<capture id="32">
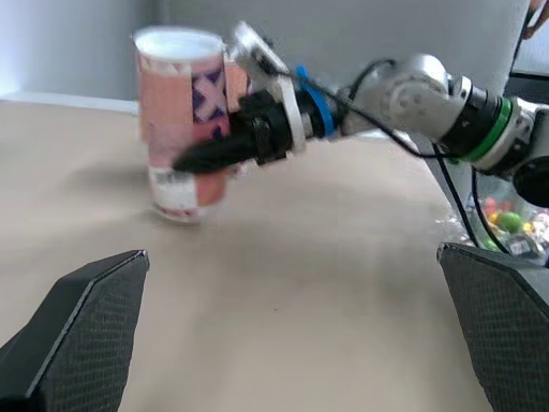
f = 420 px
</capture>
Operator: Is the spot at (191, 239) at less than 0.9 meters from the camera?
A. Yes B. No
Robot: A
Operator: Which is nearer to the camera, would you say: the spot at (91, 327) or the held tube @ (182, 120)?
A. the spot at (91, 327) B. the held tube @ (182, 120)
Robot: A
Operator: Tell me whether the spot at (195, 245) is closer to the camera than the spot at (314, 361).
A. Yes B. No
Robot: B
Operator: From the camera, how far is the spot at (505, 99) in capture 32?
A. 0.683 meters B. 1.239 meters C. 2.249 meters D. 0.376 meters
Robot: D
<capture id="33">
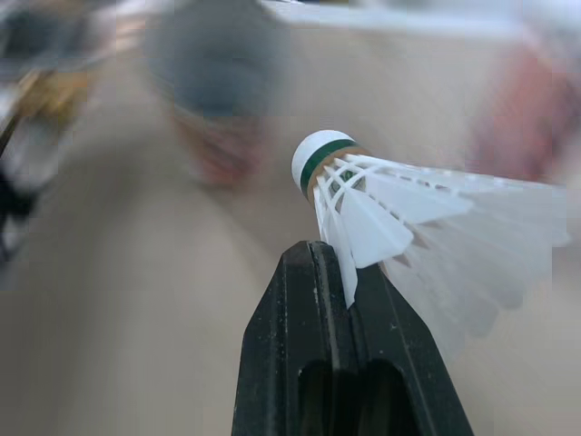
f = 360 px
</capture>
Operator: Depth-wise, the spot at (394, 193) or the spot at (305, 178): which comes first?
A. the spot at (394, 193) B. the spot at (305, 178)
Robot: A
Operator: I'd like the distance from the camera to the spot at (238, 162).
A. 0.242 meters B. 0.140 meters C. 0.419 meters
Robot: A
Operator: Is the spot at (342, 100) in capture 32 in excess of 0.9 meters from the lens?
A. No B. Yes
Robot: A
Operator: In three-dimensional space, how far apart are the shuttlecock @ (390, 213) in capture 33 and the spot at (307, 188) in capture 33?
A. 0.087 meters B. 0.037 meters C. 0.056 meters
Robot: B
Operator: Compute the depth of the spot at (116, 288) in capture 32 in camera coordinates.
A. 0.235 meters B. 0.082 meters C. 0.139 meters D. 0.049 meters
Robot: B
